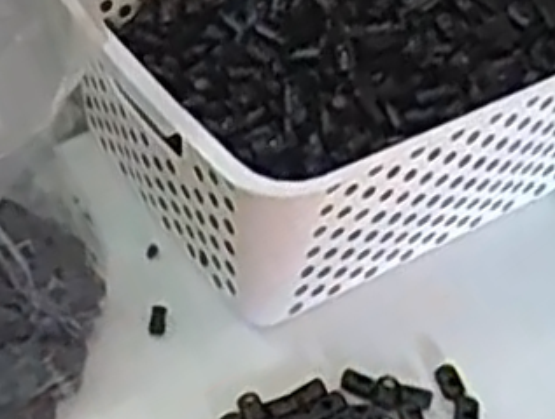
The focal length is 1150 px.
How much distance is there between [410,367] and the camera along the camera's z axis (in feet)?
1.826

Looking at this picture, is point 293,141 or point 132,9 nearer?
point 293,141

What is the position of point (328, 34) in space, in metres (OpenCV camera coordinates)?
(0.026, -0.091, 0.606)

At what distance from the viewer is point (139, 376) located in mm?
537

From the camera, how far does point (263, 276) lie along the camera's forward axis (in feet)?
1.768

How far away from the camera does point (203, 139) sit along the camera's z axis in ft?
1.641

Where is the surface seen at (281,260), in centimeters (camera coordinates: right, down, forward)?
(0.1, 2.3, 52.8)

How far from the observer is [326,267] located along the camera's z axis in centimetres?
54.8

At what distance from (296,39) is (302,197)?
14.1 centimetres

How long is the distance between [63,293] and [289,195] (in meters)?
0.121

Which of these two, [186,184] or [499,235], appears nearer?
[186,184]

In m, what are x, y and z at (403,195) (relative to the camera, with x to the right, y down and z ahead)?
(0.057, -0.007, 0.537)

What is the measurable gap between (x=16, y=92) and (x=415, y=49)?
22.2 cm

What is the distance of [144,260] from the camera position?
58.8 centimetres

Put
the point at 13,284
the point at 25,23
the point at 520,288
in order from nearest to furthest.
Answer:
the point at 25,23 → the point at 13,284 → the point at 520,288

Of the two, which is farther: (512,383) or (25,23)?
(512,383)

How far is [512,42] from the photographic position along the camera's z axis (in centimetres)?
63.7

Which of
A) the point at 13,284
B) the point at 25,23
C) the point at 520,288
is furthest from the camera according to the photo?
the point at 520,288

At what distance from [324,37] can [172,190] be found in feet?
0.386

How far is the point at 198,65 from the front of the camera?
1.926 feet

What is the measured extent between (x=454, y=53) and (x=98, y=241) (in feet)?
0.687

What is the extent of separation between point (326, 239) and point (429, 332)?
0.260 feet

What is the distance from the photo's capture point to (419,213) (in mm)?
561
